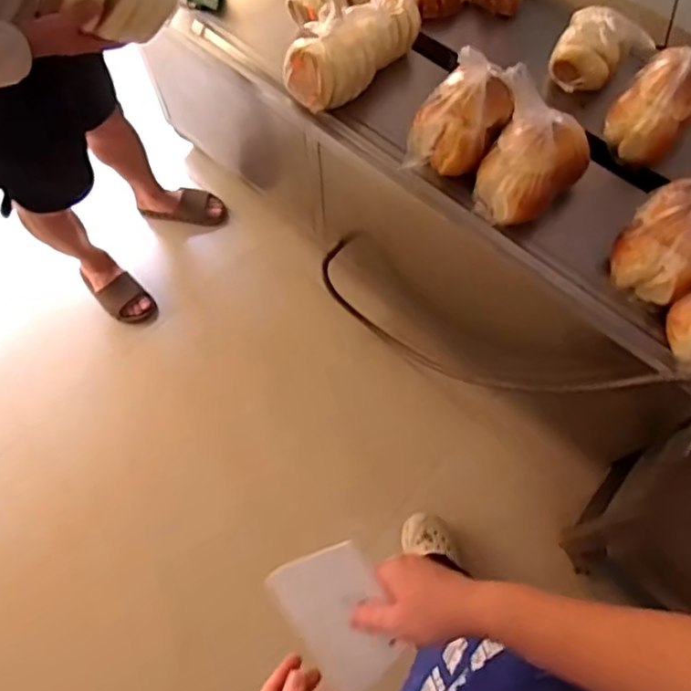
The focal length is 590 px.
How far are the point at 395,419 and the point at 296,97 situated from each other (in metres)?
0.81

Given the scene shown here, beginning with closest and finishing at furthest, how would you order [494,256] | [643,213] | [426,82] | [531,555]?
[643,213], [494,256], [426,82], [531,555]

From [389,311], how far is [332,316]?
156 millimetres

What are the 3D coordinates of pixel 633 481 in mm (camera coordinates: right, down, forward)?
(595, 274, 1210)

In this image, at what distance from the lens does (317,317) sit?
1545 mm

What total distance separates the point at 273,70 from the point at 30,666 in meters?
1.44

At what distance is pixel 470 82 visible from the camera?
0.97 meters

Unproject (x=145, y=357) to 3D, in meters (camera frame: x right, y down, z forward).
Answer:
(-0.516, 0.021, 1.571)

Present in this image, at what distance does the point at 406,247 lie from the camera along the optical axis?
4.335ft

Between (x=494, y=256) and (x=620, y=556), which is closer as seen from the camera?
(x=494, y=256)

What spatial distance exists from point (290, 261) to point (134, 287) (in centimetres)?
41.6

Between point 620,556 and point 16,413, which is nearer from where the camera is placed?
point 620,556

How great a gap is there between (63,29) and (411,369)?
101.1 cm

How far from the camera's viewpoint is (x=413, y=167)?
1097mm

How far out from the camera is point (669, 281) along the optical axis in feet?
2.94

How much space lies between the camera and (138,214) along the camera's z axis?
1.67 meters

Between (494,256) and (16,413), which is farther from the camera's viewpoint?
(16,413)

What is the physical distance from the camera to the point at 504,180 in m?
0.99

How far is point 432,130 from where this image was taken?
3.379 ft

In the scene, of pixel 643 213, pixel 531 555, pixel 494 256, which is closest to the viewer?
pixel 643 213

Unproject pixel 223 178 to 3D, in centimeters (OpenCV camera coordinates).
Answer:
(-35.7, -50.0, 171.2)

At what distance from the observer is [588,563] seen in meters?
1.27

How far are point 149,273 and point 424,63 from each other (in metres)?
0.90
